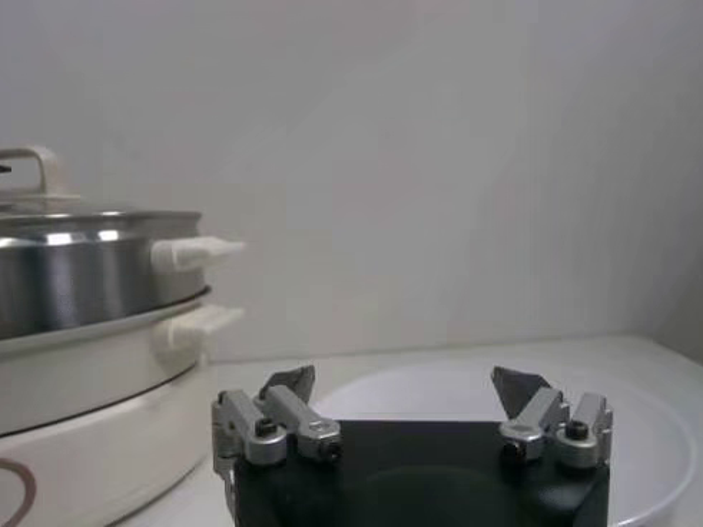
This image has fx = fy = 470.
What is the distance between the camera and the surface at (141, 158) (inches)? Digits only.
28.1
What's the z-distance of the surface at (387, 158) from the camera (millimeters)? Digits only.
686
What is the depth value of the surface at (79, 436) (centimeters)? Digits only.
31.5
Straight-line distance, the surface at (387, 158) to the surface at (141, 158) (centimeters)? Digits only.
36.5
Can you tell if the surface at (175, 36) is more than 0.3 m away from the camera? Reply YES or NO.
YES
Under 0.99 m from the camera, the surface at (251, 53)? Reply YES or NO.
YES
